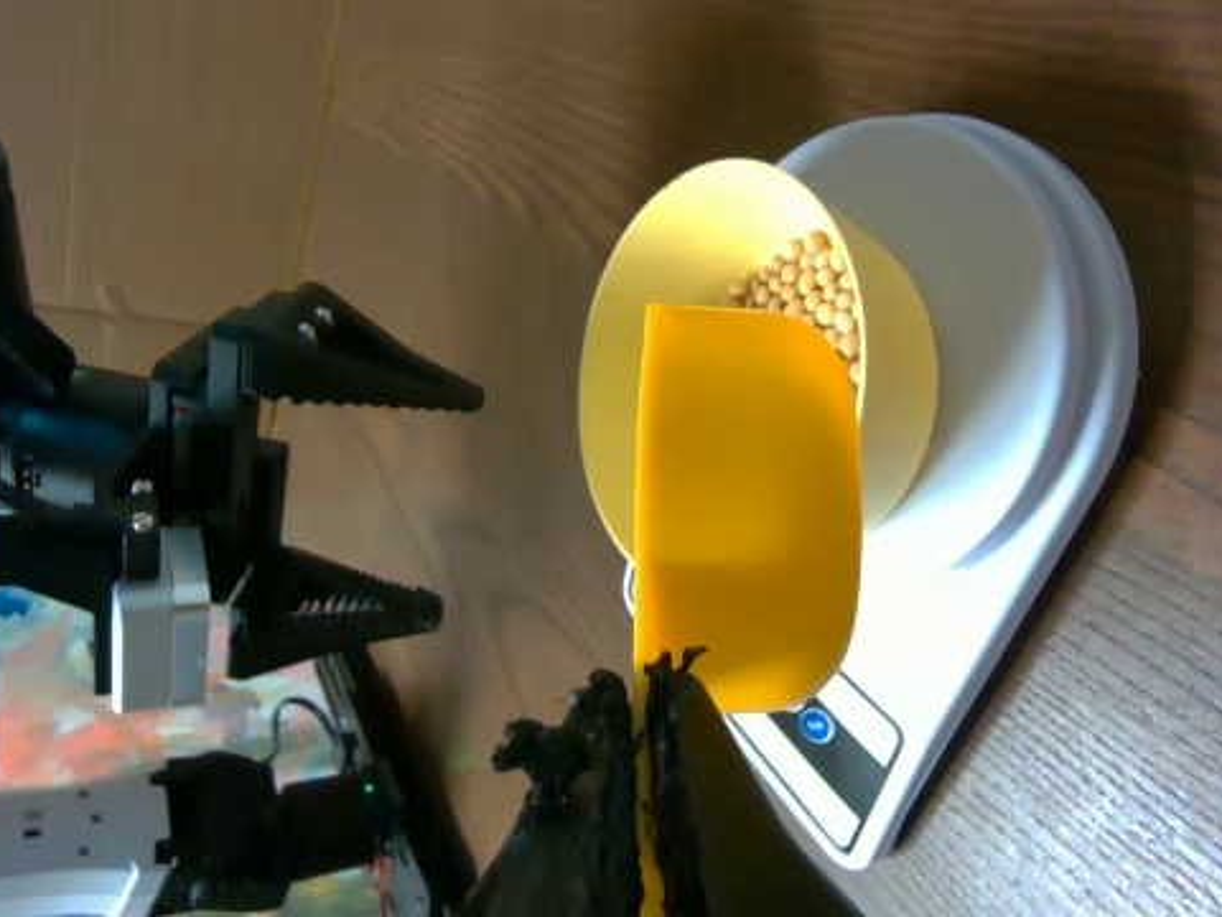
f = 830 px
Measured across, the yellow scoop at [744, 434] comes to 0.032 m.
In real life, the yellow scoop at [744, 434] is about 0.058 m long.
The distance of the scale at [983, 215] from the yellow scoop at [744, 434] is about 0.133 m.
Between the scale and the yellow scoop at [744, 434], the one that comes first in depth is the yellow scoop.
